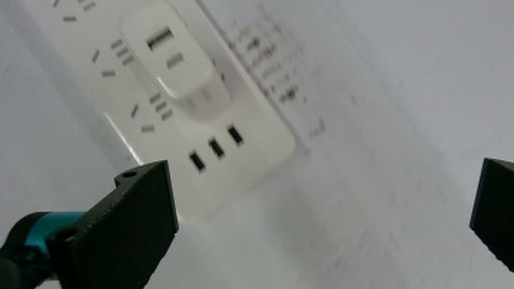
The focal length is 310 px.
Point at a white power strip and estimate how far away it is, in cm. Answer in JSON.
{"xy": [224, 146], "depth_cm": 18.9}
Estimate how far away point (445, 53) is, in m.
0.24
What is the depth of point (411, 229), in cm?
22.3
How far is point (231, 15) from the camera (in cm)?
22.6
